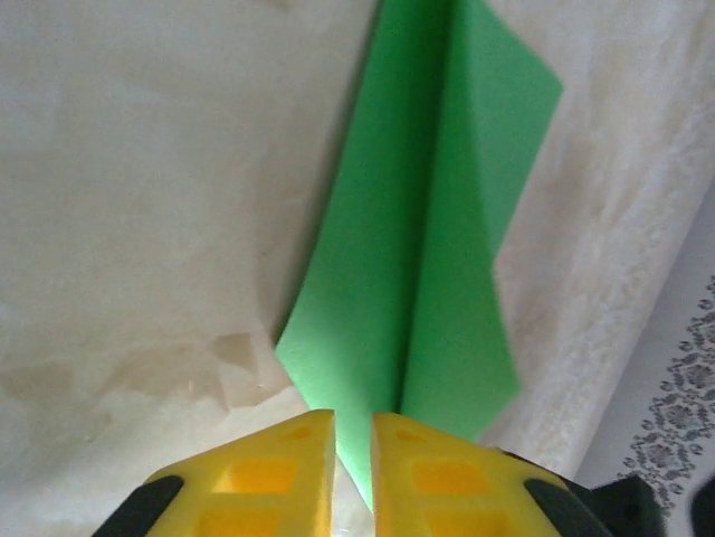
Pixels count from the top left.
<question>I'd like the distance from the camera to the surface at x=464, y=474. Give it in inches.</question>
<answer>Roughly 2.8 in.</answer>
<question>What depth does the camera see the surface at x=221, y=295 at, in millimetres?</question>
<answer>Roughly 91 mm.</answer>
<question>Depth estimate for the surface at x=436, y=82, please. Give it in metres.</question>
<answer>Roughly 0.112 m.</answer>
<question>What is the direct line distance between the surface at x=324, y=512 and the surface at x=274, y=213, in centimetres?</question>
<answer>Roughly 5.7 cm.</answer>
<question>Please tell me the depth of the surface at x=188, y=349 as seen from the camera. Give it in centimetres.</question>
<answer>Roughly 9.0 cm.</answer>
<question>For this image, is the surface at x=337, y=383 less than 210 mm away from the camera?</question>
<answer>Yes.</answer>
